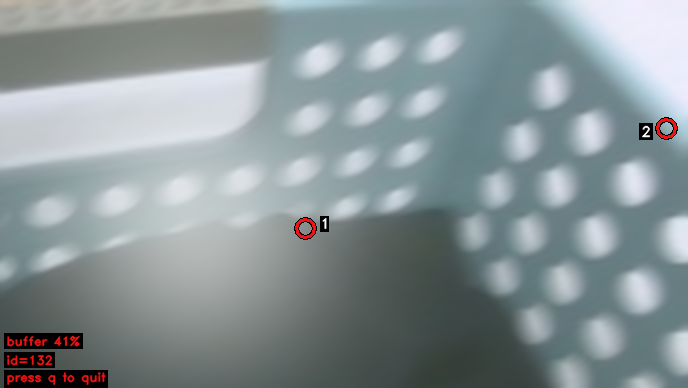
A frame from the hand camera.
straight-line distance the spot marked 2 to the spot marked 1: 8 cm.
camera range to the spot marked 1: 20 cm.
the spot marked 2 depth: 16 cm.
